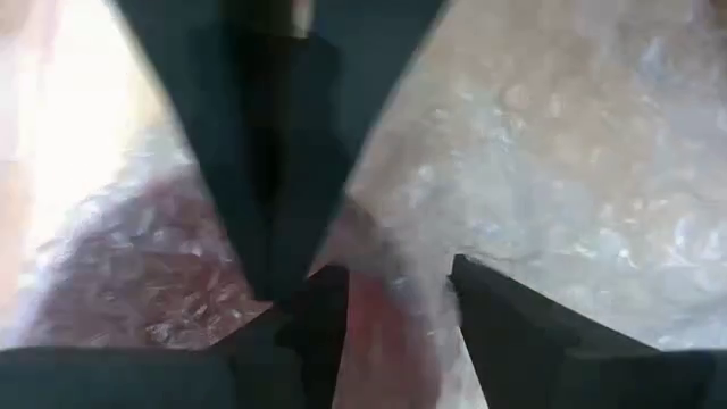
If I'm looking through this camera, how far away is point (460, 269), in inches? I'd say 3.9 in.
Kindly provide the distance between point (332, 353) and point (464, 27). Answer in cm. My estimate is 11.2 cm.
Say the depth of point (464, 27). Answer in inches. Approximately 5.0 in.
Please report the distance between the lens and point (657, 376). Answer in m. Looks like 0.041 m.
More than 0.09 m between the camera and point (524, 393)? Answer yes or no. No.
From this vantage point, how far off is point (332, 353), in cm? Somewhere near 7.9 cm.
